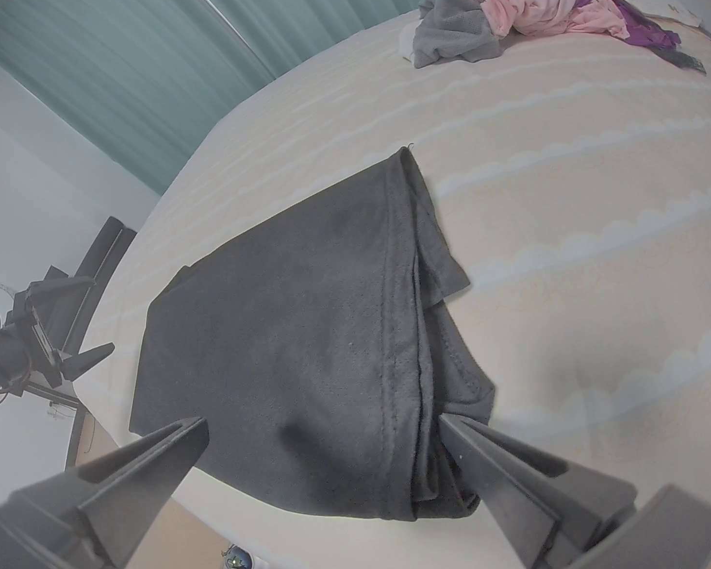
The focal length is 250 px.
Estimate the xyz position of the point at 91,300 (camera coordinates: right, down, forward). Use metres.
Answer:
(-2.058, 0.097, 1.323)

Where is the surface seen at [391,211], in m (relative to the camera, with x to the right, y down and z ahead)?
(0.023, -0.044, 0.153)

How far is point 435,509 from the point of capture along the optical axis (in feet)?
0.241

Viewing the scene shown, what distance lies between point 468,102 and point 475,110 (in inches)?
0.84

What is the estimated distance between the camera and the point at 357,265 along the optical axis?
0.142 meters

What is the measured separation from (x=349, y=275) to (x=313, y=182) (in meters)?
0.159

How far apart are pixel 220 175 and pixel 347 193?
416 mm

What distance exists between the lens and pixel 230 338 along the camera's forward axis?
0.159 metres

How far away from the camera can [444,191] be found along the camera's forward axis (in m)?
0.170

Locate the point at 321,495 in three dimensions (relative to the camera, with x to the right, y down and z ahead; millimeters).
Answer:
(-12, 93, 89)

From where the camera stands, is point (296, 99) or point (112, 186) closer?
point (296, 99)

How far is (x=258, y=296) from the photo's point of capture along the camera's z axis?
0.536 ft

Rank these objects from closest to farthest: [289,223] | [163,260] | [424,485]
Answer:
[424,485], [289,223], [163,260]

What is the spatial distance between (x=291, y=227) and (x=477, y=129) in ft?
0.578

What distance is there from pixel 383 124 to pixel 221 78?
168.1 cm

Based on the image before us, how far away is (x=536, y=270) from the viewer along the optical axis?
0.119 meters

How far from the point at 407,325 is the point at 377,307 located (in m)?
0.018

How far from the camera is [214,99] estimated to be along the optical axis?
129.5cm

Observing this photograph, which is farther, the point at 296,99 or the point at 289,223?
the point at 296,99

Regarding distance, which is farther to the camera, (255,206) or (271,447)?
(255,206)

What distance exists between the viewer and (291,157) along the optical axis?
31.6cm

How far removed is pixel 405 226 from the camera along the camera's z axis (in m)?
0.143

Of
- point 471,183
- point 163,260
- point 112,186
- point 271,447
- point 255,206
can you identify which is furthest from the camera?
point 112,186
